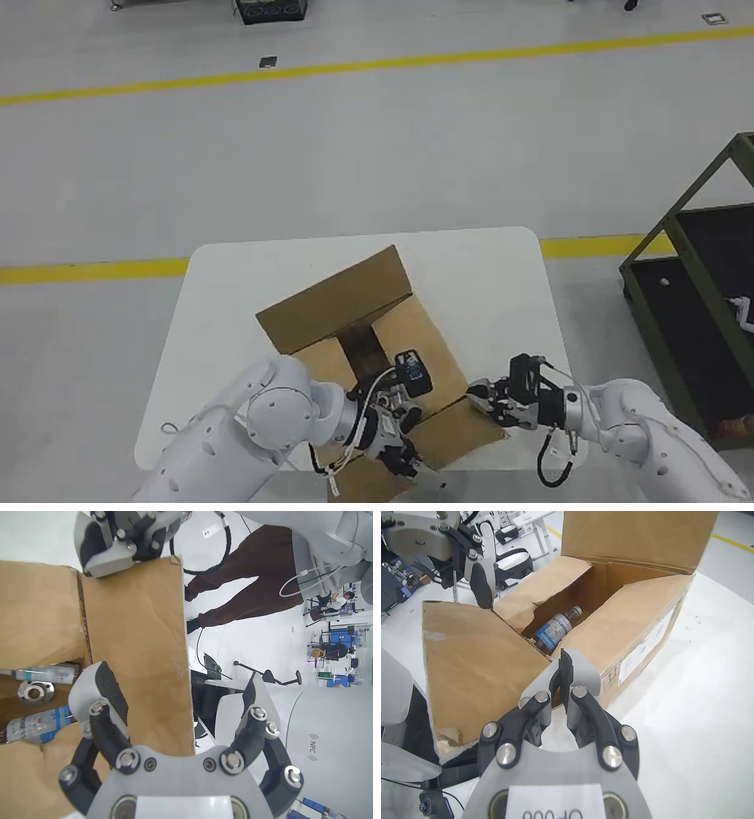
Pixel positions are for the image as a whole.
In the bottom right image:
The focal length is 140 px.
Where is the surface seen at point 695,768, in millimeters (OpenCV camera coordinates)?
(211, 167, 194)

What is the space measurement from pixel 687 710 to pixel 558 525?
4.525 m

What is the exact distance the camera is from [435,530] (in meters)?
0.117

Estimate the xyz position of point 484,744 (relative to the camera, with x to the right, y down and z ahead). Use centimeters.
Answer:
(-3.5, 3.8, 6.4)

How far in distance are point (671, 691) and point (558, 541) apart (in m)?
3.406

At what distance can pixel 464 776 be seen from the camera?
21.08 inches

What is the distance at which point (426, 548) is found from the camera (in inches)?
5.04

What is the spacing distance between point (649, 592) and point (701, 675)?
7.98 inches

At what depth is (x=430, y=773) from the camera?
435 mm

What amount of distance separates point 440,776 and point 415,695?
1.285ft

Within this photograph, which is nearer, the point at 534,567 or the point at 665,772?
the point at 665,772

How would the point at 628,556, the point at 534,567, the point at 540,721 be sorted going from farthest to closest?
the point at 534,567 > the point at 628,556 > the point at 540,721

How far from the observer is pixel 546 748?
10.92 inches

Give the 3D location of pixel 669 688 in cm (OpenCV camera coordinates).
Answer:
(21.4, 5.4, 26.5)

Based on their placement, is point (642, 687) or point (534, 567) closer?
point (642, 687)

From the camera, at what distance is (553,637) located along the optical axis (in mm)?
358

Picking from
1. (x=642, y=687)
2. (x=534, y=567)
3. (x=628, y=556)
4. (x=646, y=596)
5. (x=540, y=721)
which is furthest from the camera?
(x=534, y=567)

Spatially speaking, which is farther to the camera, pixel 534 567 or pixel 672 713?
pixel 534 567

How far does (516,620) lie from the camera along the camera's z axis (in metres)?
0.283

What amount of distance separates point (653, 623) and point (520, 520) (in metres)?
2.366

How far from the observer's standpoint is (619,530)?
0.749 ft

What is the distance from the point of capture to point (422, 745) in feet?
1.548

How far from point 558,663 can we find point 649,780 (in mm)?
252
